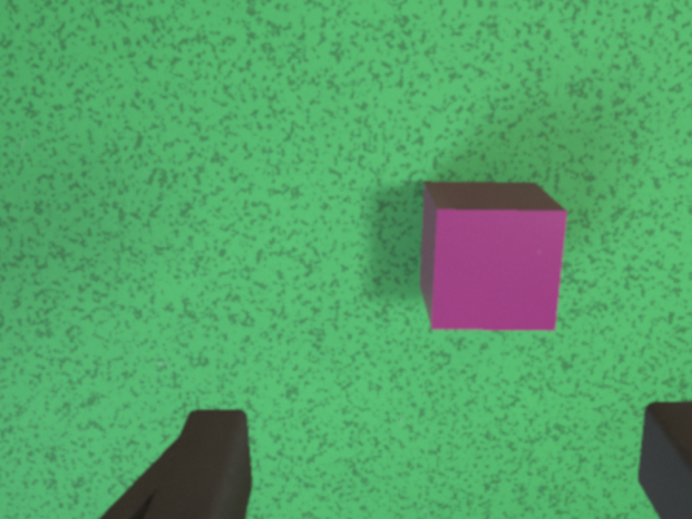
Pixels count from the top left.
Taking 14 in as the threshold, is the block at pixel (491, 255) beyond it from the camera?
[A] No [B] Yes
-> A
Depth to point (407, 78), please.
[A] 50 in [B] 23 in [C] 108 in [D] 11 in
-> D
Depth estimate for point (206, 373), please.
[A] 12 in [B] 25 in [C] 52 in [D] 6 in
-> A
Looking at this photo, what's the depth of point (48, 53)?
[A] 19 in [B] 11 in
-> B
How far do you reckon the block at pixel (491, 255) is from point (48, 53)?
[A] 7 in [B] 24 in [C] 13 in [D] 44 in
-> A
What's the distance from my viewpoint to point (237, 318)?
[A] 12 in [B] 6 in
-> A
Estimate the camera's range to point (284, 331).
[A] 12 in [B] 31 in [C] 19 in
-> A
What depth would a depth sensor at the camera report for point (322, 144)?
[A] 7 in [B] 11 in [C] 2 in [D] 4 in
-> B
